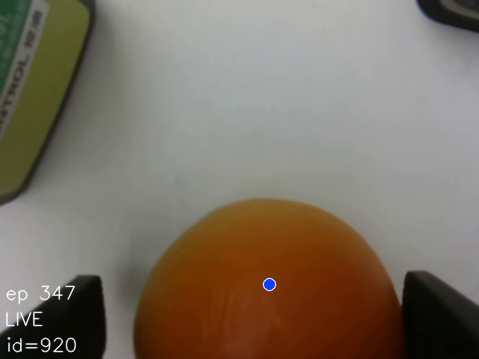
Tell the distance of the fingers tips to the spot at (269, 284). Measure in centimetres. Distance from the fingertips to the spot at (269, 284): 3.0cm.
